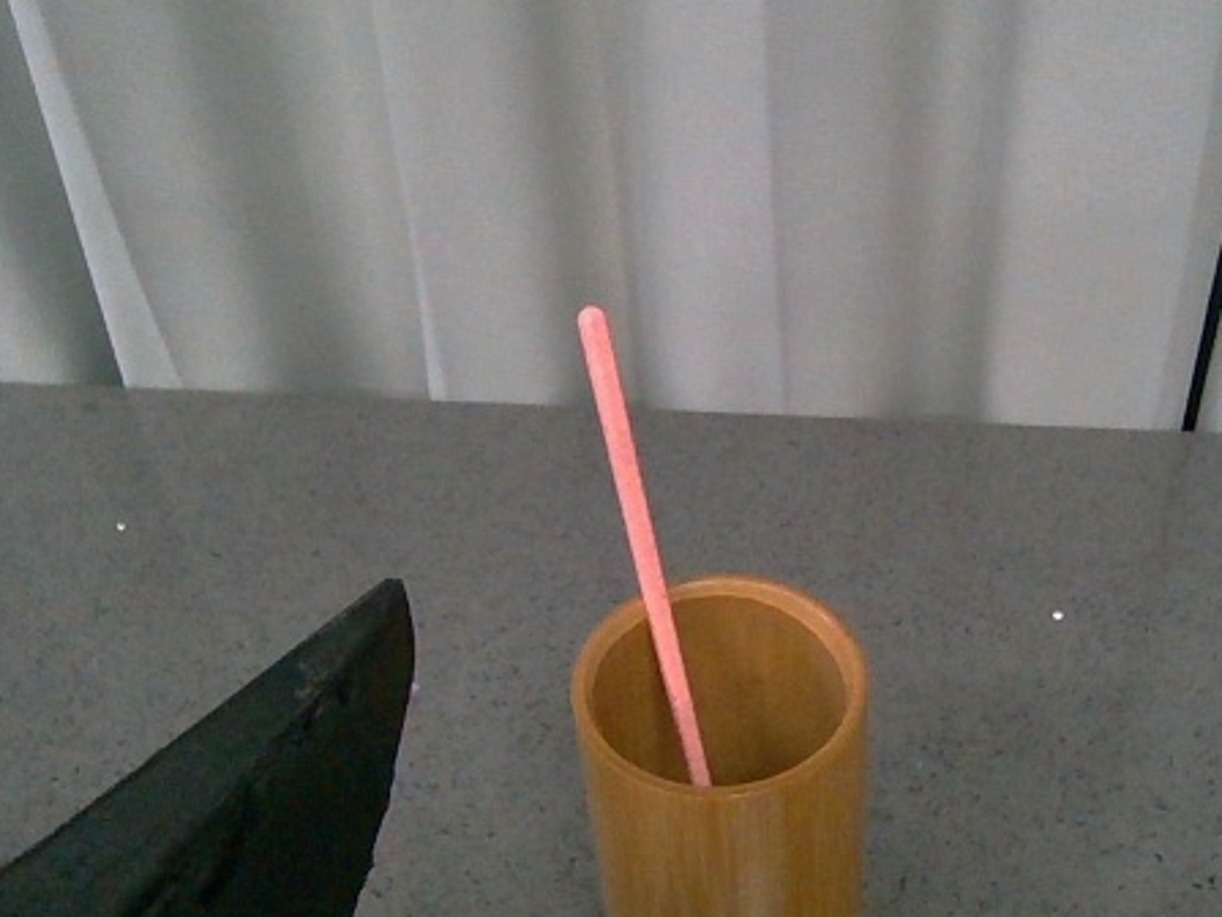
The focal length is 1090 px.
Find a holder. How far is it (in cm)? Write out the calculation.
Location: (718, 863)
Edges: (587, 792), (863, 792)
Span in the image = 863 - 587 = 276 px
Physical span ≈ 7.1 cm
Depth = focal length * physical span / span in the image = 1090 * 7.1 / 276 = 28.0 cm
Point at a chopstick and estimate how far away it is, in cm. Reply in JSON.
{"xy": [626, 489], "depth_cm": 30.7}
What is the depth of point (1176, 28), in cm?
50.9
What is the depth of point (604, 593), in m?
0.508
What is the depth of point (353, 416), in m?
0.643
